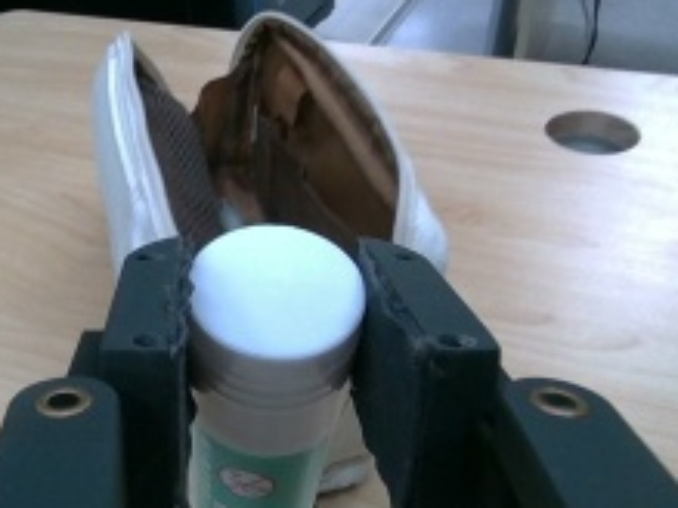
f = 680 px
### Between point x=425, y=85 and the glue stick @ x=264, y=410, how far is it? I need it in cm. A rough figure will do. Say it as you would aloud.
Forty-two centimetres.

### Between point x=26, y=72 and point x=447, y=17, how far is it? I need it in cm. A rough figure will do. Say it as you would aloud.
One hundred eighty-four centimetres.

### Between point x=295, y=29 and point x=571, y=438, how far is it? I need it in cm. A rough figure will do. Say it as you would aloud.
Twenty-five centimetres.

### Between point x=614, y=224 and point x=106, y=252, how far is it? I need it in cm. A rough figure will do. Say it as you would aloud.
Twenty-six centimetres.

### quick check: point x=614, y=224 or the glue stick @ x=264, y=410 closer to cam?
The glue stick @ x=264, y=410.

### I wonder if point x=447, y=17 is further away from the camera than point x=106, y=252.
Yes.

